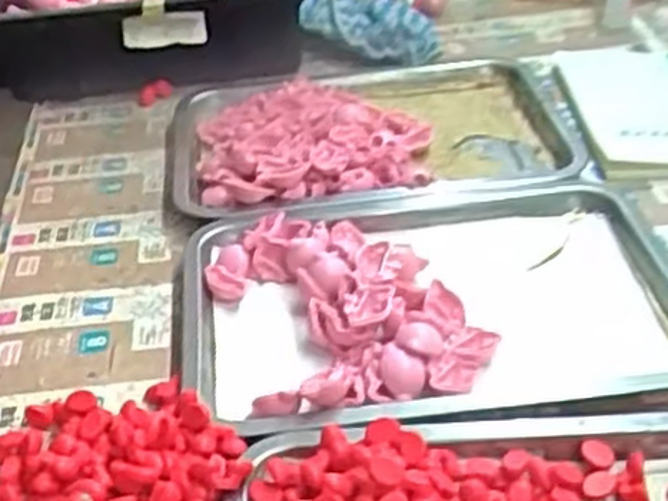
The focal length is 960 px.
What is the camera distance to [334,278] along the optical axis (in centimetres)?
63.1

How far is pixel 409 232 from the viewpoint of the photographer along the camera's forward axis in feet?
2.337

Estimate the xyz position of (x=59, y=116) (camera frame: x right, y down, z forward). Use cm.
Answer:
(-26.4, -12.9, 91.2)

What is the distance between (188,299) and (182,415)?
0.472ft

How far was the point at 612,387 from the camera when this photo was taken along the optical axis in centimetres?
55.5

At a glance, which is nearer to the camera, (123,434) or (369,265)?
(123,434)

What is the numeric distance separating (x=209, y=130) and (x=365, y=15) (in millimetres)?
283

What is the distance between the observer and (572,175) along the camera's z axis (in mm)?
768

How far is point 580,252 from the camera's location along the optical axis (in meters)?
0.689

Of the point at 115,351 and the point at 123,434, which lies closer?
the point at 123,434

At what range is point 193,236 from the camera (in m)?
0.700

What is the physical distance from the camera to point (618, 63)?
99.1 cm

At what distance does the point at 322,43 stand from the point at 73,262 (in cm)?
42.9

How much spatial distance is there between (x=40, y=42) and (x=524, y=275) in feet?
1.727

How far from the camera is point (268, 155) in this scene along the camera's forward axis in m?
0.750

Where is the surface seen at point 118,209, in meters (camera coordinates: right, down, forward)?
(-0.172, -0.032, 0.757)

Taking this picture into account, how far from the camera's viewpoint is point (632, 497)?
1.635 ft

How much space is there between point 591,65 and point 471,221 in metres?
0.362

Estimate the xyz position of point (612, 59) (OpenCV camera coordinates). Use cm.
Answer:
(28.5, -19.5, 100.3)

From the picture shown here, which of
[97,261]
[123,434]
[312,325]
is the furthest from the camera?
[97,261]

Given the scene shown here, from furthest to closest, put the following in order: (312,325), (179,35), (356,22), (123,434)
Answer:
(356,22)
(179,35)
(312,325)
(123,434)

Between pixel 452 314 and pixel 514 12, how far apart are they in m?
0.629

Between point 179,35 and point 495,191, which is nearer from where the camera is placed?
point 495,191
